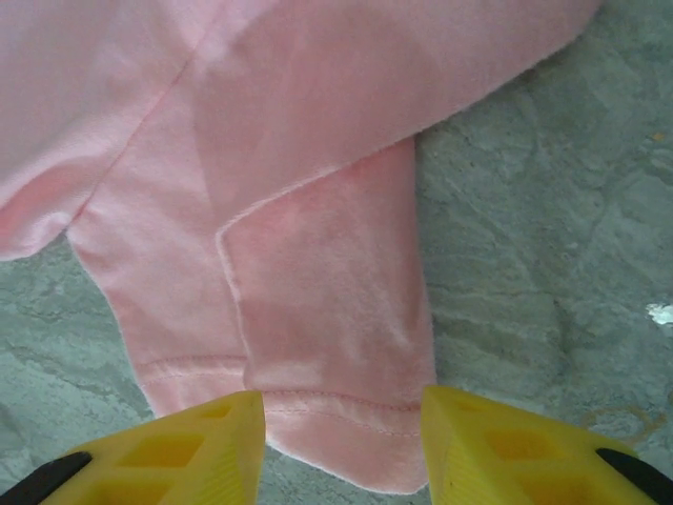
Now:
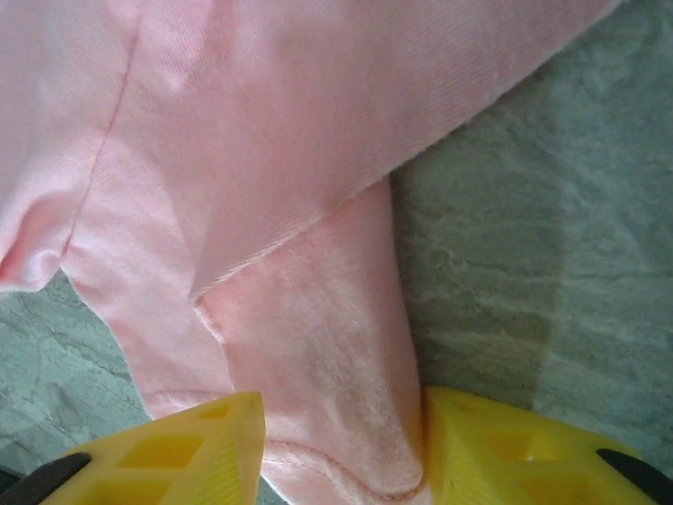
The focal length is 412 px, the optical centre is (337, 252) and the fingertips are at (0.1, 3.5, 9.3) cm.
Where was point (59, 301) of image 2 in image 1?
[29, 314]
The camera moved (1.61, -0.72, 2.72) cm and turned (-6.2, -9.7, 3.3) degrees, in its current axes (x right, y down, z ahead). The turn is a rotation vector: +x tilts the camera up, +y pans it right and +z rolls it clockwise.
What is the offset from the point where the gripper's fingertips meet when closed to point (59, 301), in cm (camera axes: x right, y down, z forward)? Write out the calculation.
Match in image 1: (29, 314)
Lens distortion: small
With the camera's turn undone = (29, 314) rotated by (6.2, 9.7, -3.3) degrees = (131, 279)
Shift in x = 131 - 59 = 72 px
Pixels from centre = 131 - 337 = -206 px
Depth = (focal length * move right - pixels from centre * move ahead) / shift = (412 * 1.61 - (-206) * 2.72) / 72 = (663.32 - (-560.32)) / 72 = 1223.64 / 72 = 17.0 cm
Right of the camera ~ -11.7 cm
Down from the camera ~ 2.0 cm
From the fingertips = (right, down, depth) - fingertips = (-11.7, 2.0, 17.0) - (0.1, 3.5, 9.3) = (-11.8, -1.5, 7.7) cm
Would the fingertips close on that exact spot? no
